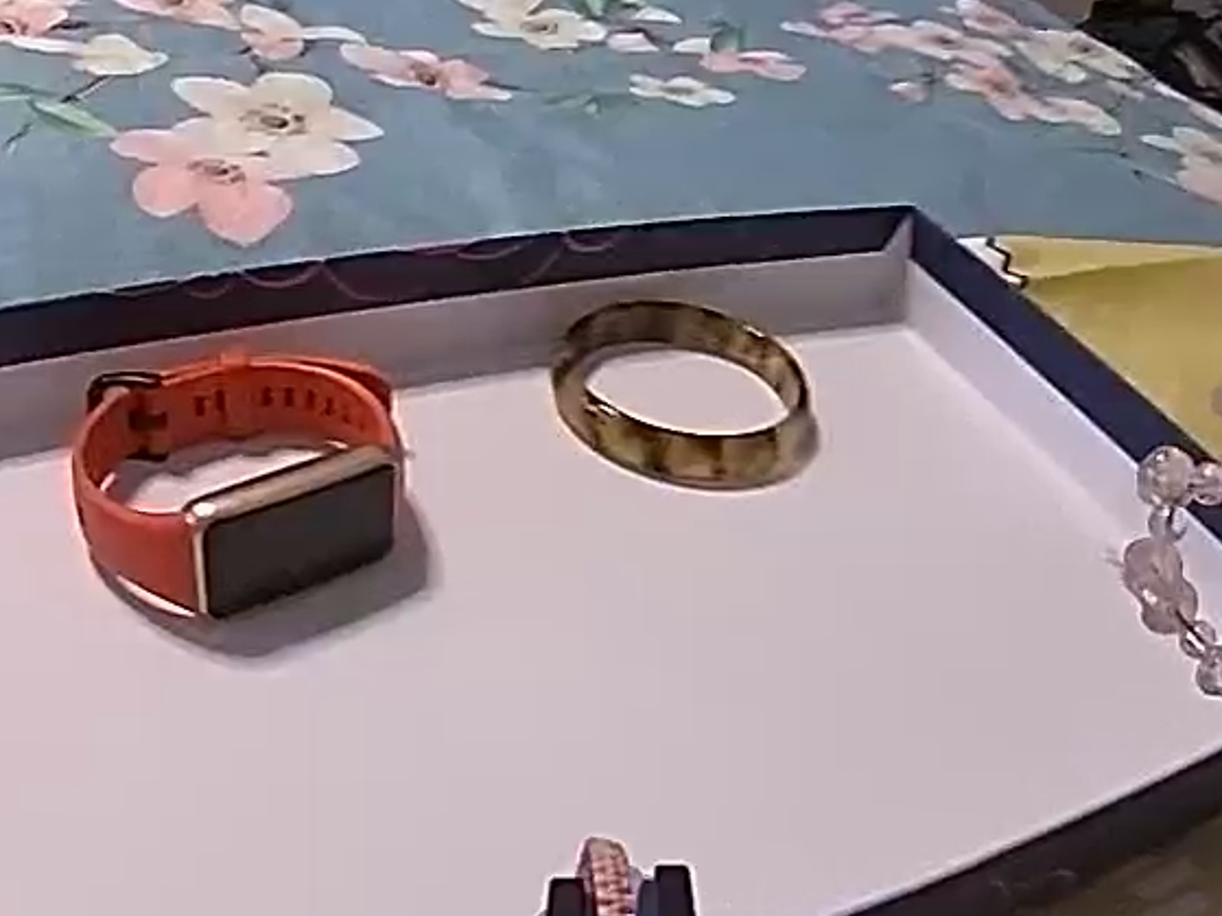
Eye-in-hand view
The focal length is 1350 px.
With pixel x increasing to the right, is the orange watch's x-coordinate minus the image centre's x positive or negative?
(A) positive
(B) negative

B

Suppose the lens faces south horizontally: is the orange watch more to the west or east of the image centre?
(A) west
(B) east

B

